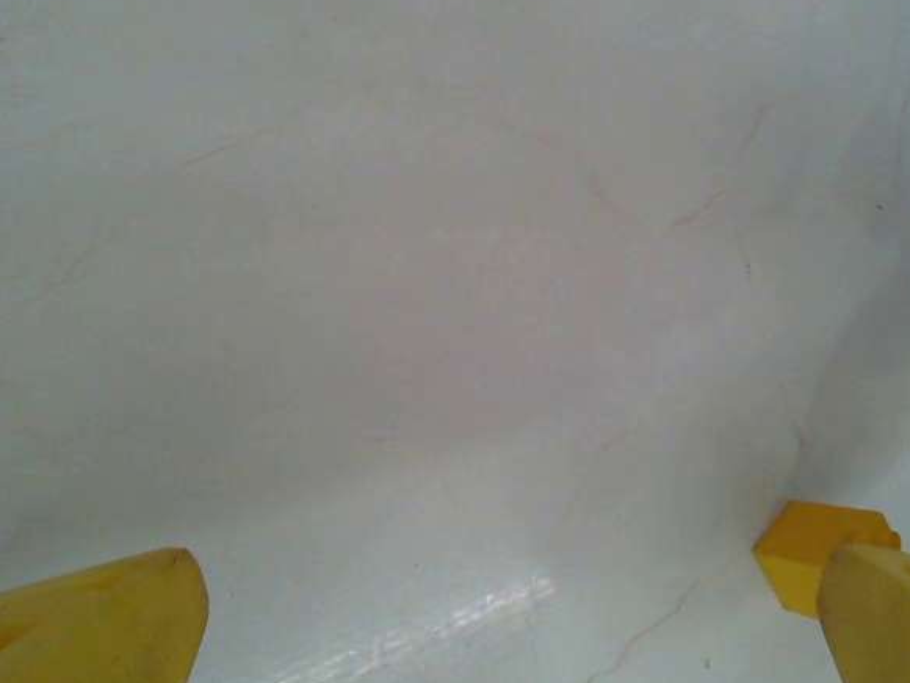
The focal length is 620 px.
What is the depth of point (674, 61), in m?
0.247
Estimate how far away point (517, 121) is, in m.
0.208
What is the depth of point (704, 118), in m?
0.252
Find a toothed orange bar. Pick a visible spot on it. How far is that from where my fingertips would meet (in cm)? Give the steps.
Where the fingertips would meet: pixel (510, 579), depth ~ 9.4 cm
Toothed orange bar: pixel (793, 550), depth ~ 23.1 cm
Forward = object depth - fingertip depth = 23.1 - 9.4 = 13.7 cm
Right of the fingertips ~ 10.9 cm
Down from the fingertips ~ 4.1 cm
Distance = sqrt(forward**2 + right**2 + down**2) = sqrt(13.7**2 + 10.9**2 + 4.1**2) = 18.0 cm
